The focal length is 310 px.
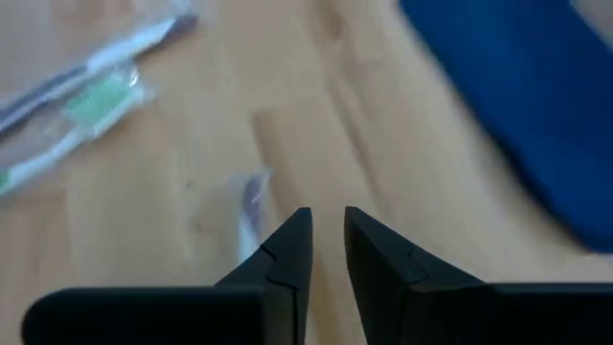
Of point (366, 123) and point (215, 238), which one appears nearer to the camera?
point (215, 238)

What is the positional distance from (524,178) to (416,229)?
6.0 cm

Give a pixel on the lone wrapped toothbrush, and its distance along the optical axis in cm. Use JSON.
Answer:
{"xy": [251, 202], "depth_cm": 13.7}

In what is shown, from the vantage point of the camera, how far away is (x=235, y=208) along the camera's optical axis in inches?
5.36

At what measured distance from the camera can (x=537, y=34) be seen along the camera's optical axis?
0.571ft

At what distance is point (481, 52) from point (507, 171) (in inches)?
2.65

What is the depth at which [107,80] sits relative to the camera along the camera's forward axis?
14.6 centimetres

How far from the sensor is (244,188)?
0.458 ft

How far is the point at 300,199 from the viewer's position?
5.46 inches

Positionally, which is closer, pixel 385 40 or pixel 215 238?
pixel 215 238

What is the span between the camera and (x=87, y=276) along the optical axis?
0.124m

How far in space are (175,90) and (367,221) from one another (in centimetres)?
11.7

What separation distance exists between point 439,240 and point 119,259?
0.443 ft

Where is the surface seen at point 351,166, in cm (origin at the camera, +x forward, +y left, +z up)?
(14.5, -2.2, 0.2)

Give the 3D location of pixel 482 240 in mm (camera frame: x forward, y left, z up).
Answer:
(136, -78, -31)

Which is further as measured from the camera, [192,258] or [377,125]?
[377,125]

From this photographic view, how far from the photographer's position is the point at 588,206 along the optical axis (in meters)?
0.138

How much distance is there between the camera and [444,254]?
5.25 inches
